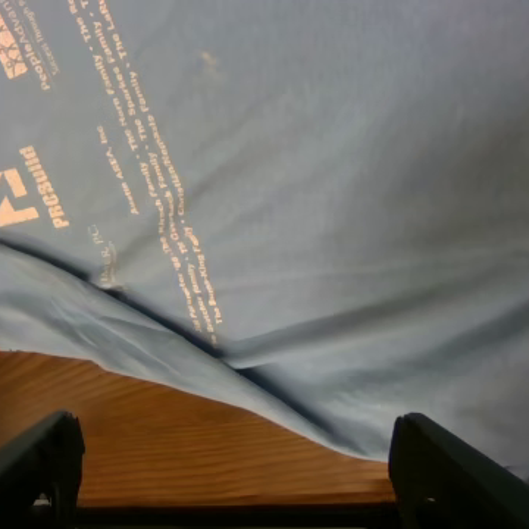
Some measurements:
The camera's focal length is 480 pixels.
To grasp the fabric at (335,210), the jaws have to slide right.
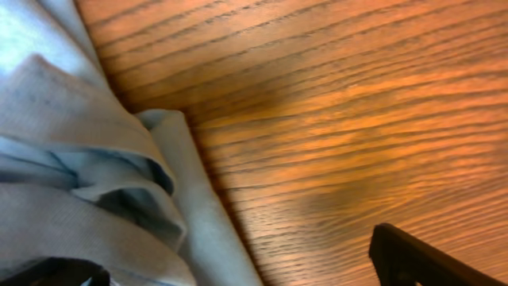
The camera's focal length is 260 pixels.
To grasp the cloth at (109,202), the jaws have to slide left.
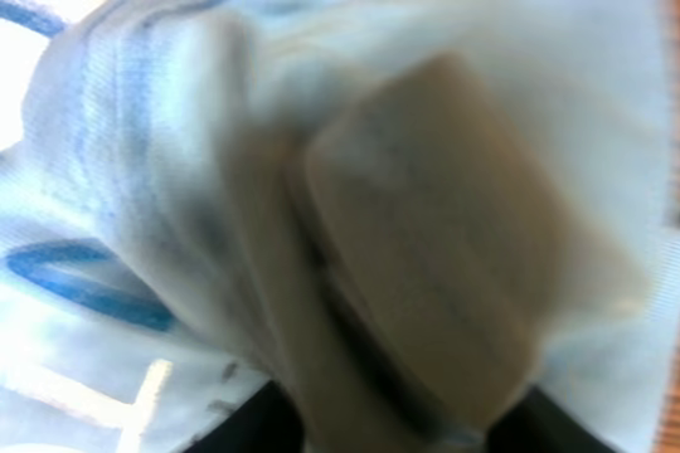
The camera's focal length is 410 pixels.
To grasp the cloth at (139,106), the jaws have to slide left.
